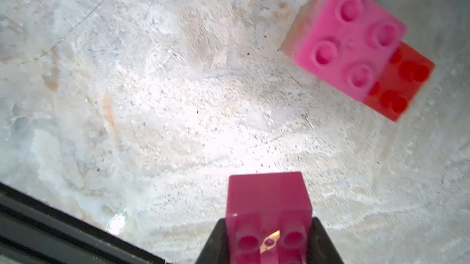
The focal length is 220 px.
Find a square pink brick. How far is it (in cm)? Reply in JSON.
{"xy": [269, 207], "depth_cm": 8.2}
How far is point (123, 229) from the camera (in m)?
0.191
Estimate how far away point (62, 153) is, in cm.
17.2
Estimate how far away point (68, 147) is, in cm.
17.0
